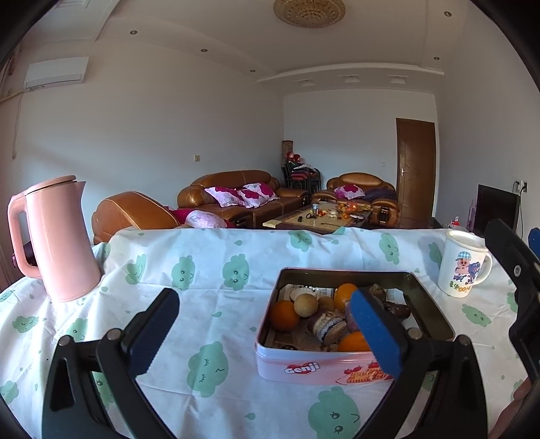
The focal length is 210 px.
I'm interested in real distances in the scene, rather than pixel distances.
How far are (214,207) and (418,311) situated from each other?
89.95 inches

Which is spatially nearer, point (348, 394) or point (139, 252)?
point (348, 394)

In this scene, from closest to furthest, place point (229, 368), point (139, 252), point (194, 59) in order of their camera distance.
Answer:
1. point (229, 368)
2. point (139, 252)
3. point (194, 59)

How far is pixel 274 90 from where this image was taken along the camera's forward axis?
3957 mm

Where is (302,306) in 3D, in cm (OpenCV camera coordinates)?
(4.1, 8.0, 20.9)

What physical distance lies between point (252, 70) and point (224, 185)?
2.37m

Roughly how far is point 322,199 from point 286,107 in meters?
2.60

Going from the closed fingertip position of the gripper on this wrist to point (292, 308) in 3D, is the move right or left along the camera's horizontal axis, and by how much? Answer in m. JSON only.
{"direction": "right", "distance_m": 0.032}

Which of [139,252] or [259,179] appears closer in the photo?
[139,252]

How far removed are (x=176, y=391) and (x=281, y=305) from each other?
0.493 feet

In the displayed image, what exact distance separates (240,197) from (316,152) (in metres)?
2.57

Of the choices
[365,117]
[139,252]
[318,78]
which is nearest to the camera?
[139,252]

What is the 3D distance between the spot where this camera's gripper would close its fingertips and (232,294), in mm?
184

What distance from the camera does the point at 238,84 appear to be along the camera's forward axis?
3067 millimetres

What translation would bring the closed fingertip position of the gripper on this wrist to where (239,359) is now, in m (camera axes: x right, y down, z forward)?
(-0.025, 0.099, 0.054)

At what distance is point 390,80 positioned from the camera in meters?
2.62

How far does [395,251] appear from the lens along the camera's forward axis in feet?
1.10

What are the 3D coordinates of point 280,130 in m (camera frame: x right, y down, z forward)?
(0.398, -2.372, 4.444)

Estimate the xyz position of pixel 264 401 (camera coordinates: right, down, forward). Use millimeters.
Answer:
(1, 148, 135)

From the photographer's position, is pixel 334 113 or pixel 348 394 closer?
pixel 348 394

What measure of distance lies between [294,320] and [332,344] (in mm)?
54

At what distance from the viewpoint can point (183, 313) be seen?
0.25m

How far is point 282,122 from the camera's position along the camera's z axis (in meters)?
4.45

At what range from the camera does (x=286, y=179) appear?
4.25m

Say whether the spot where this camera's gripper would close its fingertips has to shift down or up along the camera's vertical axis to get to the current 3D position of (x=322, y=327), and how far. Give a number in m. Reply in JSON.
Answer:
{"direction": "down", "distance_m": 0.065}

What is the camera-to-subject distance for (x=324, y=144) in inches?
162.31

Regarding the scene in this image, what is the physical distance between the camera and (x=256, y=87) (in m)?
3.47
